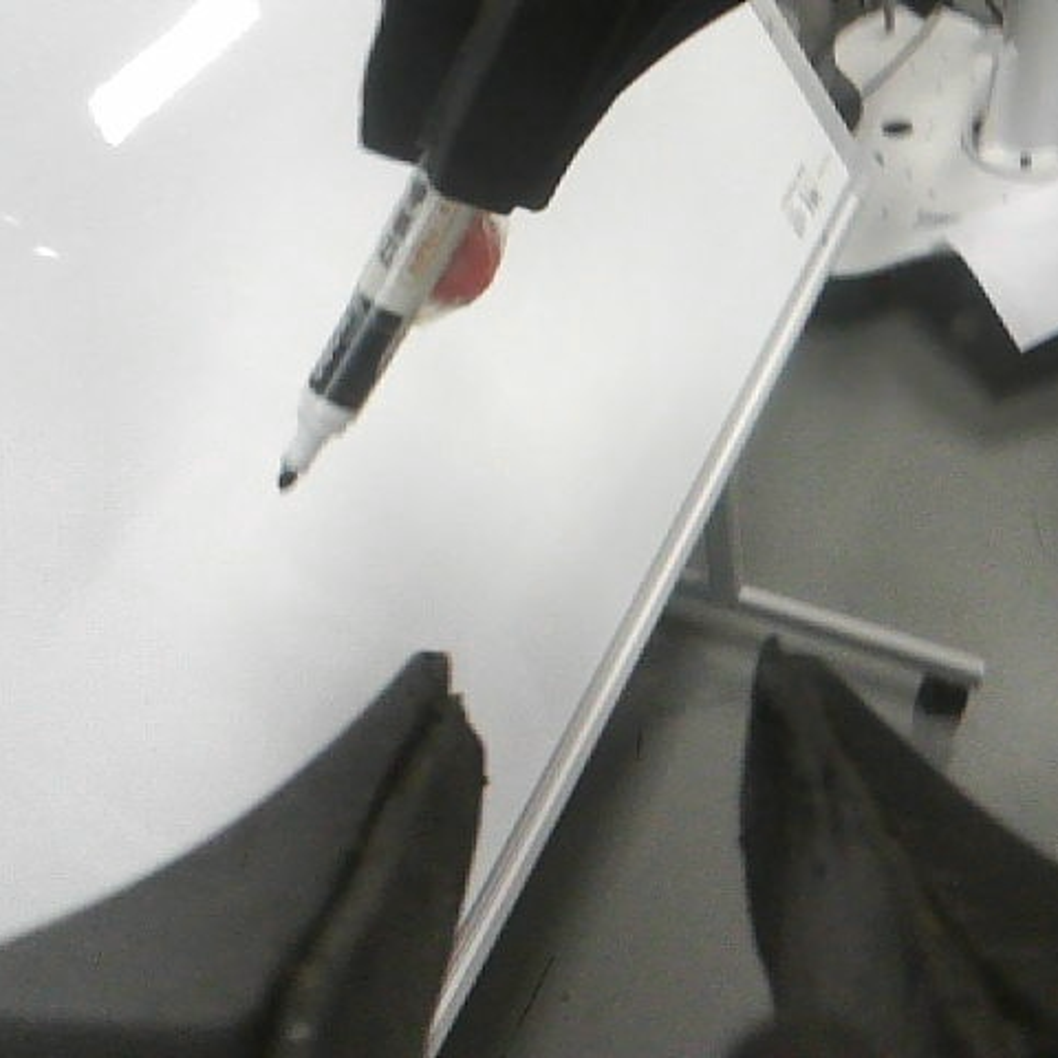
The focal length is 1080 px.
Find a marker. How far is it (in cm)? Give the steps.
Pixel: (426, 230)
Opposite edges: (340, 324), (395, 352)
Size in pixels = √((395 − 340)² + (352 − 324)²) = 62 px
Real size ≈ 1.3 cm
Distance from the camera = focal length × real size / size in pixels = 1080 × 1.3 / 62 = 22.6 cm
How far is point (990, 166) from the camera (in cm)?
184.4
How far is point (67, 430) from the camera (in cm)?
35.5
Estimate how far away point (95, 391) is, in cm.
36.3
